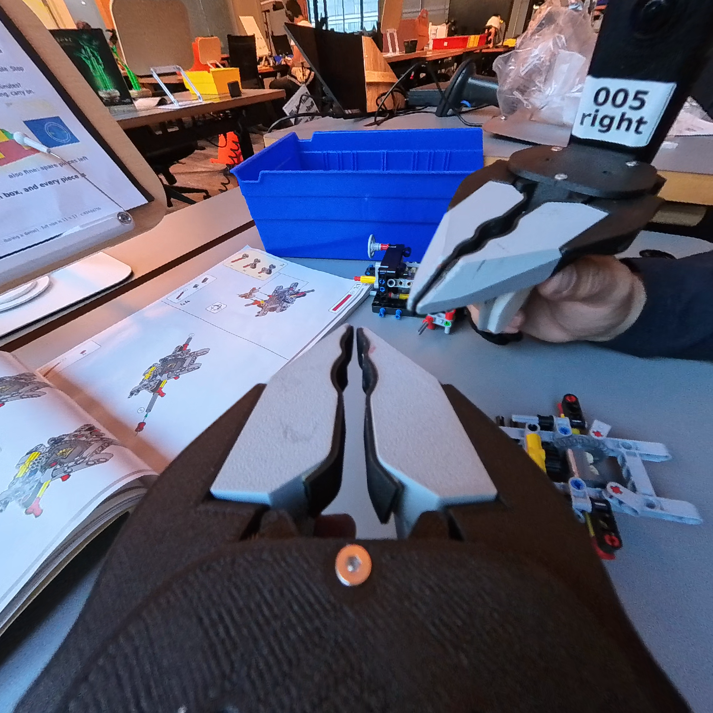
Can you tell how far the surface at x=84, y=251 is from the camera?
Answer:
~28.9 cm
hey which is further back, the surface at x=438, y=56 or the surface at x=619, y=433
Answer:
The surface at x=438, y=56
In this photo, does the surface at x=690, y=185 lie less than 86 cm from the point the shot was taken from? (Y/N)
Answer:
Y
Measure how far the surface at x=690, y=185 and the surface at x=430, y=278 are from each other.
Answer:
~46.9 cm
What distance is the surface at x=638, y=565 from the camera at?
Answer:
~14.9 cm
